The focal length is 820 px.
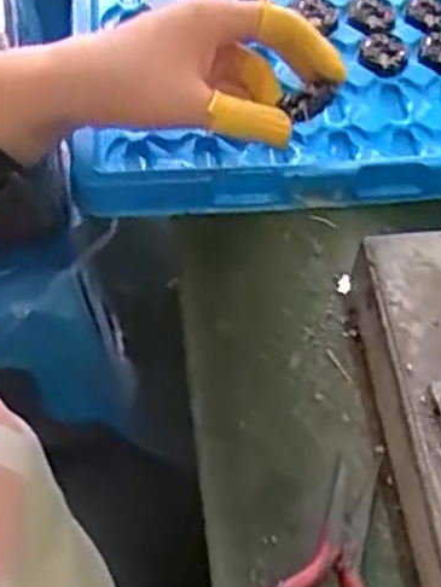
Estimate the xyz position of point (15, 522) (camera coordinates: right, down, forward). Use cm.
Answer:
(-8.0, 9.0, 32.5)

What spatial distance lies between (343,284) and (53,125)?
174mm

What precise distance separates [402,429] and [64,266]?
20.70 inches

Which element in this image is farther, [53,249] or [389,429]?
[53,249]

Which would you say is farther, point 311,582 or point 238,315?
point 238,315

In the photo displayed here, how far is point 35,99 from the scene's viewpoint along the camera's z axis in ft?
1.420

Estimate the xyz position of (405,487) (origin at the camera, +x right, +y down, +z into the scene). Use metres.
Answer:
(0.081, 0.085, 0.354)

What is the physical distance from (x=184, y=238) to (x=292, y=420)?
0.126 m

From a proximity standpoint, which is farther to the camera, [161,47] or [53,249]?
[53,249]

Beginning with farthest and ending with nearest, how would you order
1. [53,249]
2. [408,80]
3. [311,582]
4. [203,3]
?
[53,249] > [408,80] > [203,3] > [311,582]

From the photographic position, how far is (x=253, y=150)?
18.93 inches

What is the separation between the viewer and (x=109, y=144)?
19.18 inches

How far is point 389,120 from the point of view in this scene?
50.5cm

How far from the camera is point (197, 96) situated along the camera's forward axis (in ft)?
1.341

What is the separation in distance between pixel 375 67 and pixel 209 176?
14.8 cm

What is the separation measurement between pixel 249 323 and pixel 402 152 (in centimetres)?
14.9

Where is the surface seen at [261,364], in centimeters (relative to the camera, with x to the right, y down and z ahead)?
(2.1, 3.6, 41.2)

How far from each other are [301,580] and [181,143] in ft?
0.869

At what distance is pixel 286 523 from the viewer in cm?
37.1

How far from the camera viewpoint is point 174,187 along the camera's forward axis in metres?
0.462

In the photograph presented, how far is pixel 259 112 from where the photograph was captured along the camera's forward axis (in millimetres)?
414

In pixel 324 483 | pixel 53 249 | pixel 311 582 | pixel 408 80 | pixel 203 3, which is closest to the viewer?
pixel 311 582

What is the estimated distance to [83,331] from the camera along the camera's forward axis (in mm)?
898
